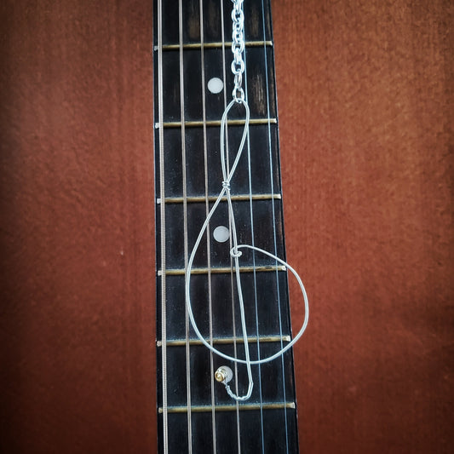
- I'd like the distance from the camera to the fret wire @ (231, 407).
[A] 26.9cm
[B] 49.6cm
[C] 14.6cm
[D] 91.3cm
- A
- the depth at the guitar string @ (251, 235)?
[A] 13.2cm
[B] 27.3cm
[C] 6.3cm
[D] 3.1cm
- B
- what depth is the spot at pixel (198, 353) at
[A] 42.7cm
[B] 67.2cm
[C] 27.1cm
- C
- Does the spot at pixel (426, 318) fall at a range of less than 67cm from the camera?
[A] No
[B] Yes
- B
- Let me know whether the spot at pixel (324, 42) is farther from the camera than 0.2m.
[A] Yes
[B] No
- A
